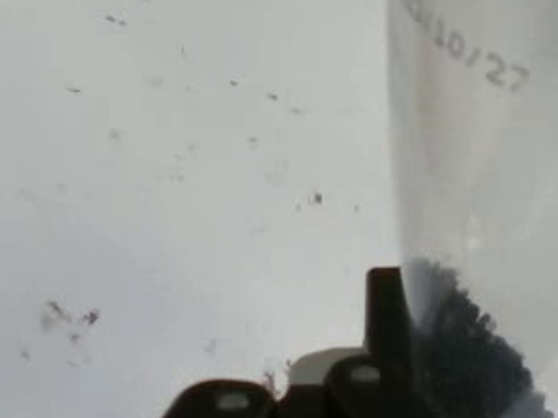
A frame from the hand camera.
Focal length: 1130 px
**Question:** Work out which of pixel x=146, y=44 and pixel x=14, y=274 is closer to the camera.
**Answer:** pixel x=14, y=274

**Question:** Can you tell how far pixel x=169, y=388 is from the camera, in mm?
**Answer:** about 367 millimeters

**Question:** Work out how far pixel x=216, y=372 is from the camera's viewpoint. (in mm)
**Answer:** about 377 millimeters

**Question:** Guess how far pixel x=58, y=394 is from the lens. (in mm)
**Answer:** about 352 millimeters

